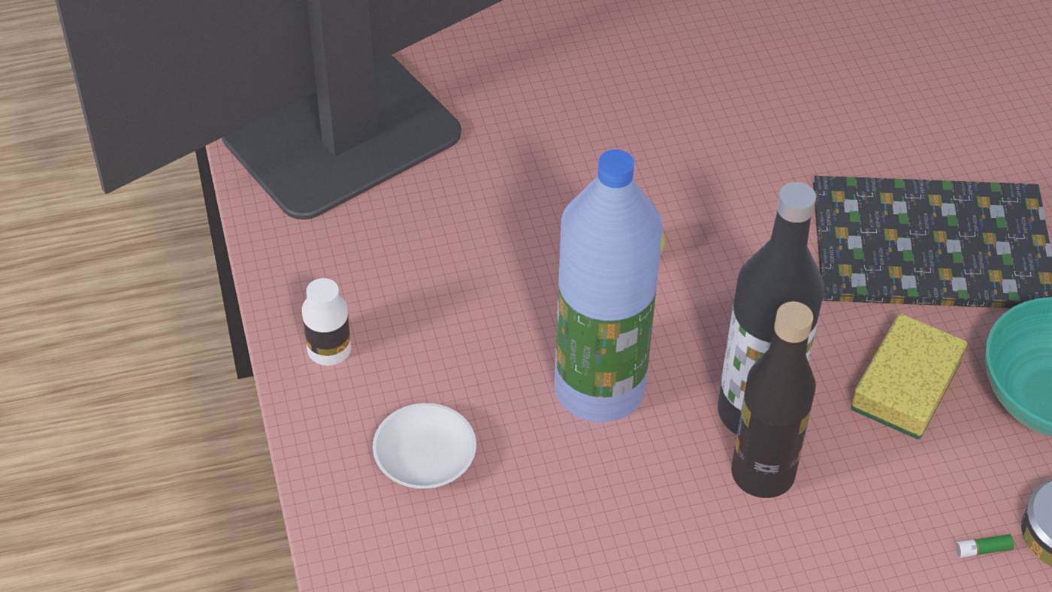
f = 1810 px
- the bottle at x=606, y=294 further than 2 meters from cam
- Nope
- What distance separates the sponge at x=908, y=376 from the camera (meters)? Answer in a sentence.
- From where the picture was taken, the sponge at x=908, y=376 is about 1.72 meters away.
- Find the distance between the book at x=932, y=242 and the camera. Use meters. Answer in a sentence.
- In camera coordinates, the book at x=932, y=242 has a depth of 1.85 meters.
- Camera-to-spot at pixel x=203, y=161 range (meters)? Answer in a sentence.
- Looking through the camera, the spot at pixel x=203, y=161 is about 2.20 meters away.
- which of the spot at pixel x=142, y=54 and the spot at pixel x=696, y=26 does the camera see from farther away
Answer in a sentence.
- Of the pair the spot at pixel x=142, y=54 and the spot at pixel x=696, y=26, the one farther out is the spot at pixel x=696, y=26.
- From the camera, how far is the spot at pixel x=563, y=377 (meters)? Answer in a sentence.
- The camera is separated from the spot at pixel x=563, y=377 by 1.69 meters.
- Tell me the distance from the viewpoint to the spot at pixel x=1014, y=259. Use meters. Answer in a sentence.
- The estimated depth of the spot at pixel x=1014, y=259 from the camera is 1.84 meters.
- camera to the spot at pixel x=211, y=125 distance pls
Use meters. Answer in a sentence.
- The distance from the camera to the spot at pixel x=211, y=125 is 1.81 meters.
